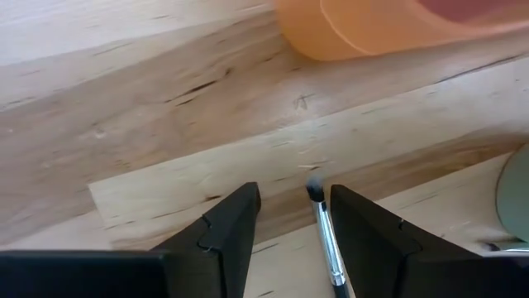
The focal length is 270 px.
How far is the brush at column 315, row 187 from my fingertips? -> About 0.7 in.
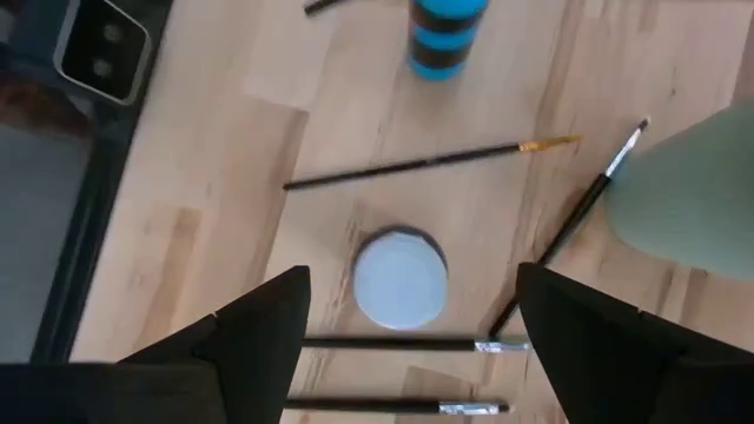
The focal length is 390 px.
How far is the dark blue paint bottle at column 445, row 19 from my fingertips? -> About 4.1 in.
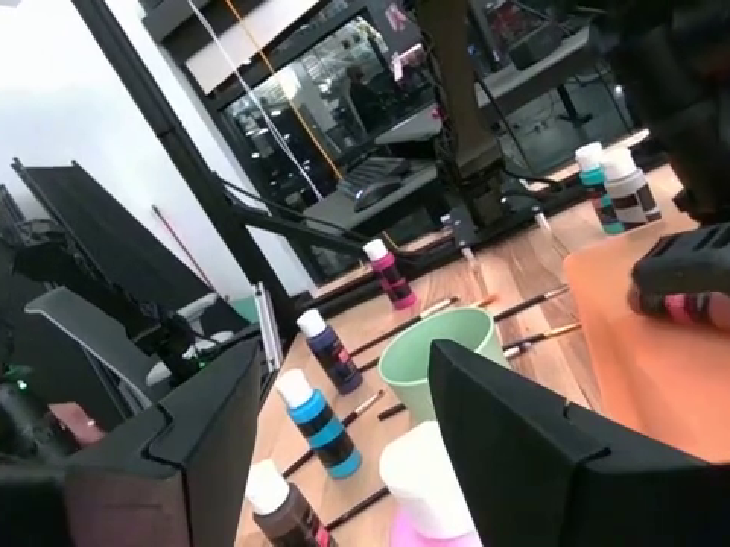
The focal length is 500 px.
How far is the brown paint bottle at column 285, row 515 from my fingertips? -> About 9.3 in.
